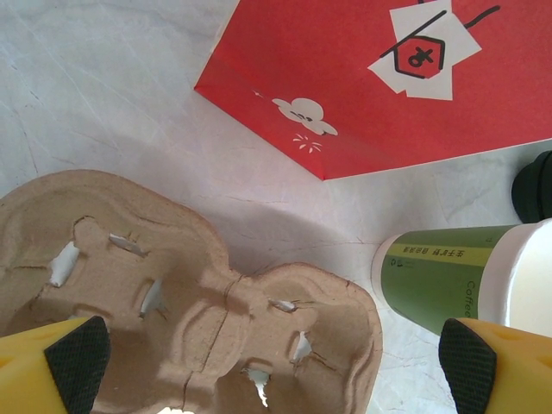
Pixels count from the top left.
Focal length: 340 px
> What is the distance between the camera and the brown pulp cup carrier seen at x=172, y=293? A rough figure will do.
about 0.18 m
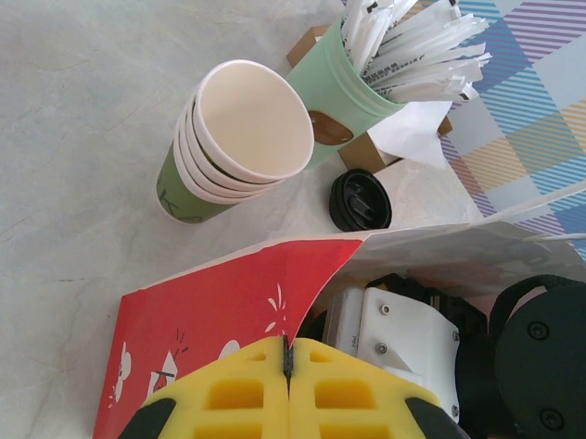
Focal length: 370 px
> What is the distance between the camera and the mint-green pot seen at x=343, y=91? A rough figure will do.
about 0.34 m
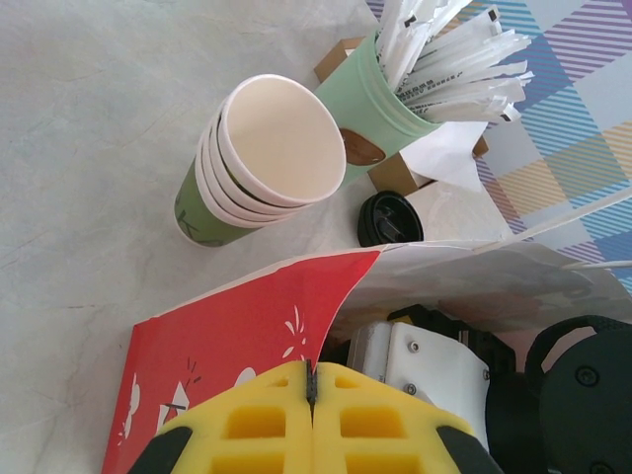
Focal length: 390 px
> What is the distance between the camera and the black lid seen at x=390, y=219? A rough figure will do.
about 0.48 m
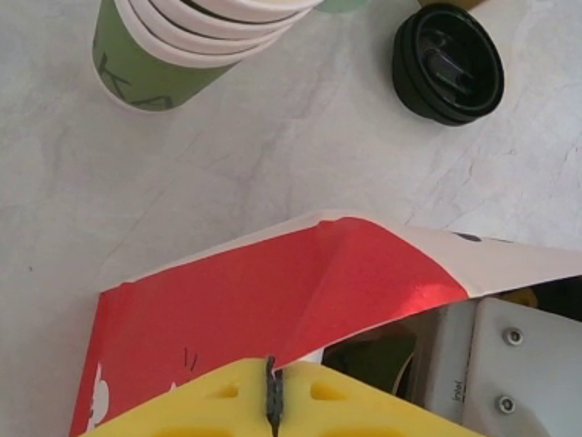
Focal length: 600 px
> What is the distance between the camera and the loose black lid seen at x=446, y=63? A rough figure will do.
about 0.44 m
